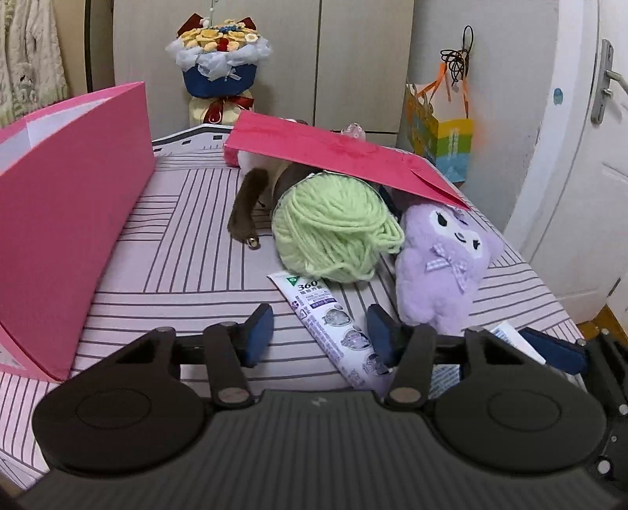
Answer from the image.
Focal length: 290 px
**Question:** Find the depth of the spot at (x=168, y=268). Roughly is fine.
**Answer:** approximately 189 millimetres

**Question:** How far into the scene is the spot at (x=311, y=266), counting from the camera? Roughly is fine.
**Answer:** approximately 170 millimetres

**Question:** The spot at (x=511, y=93) or the spot at (x=387, y=32): which one is nearer the camera?
**Answer:** the spot at (x=511, y=93)

**Question:** From the camera's point of view, is the spot at (x=366, y=306) more than 300 millimetres away? (Y/N)
**Answer:** N

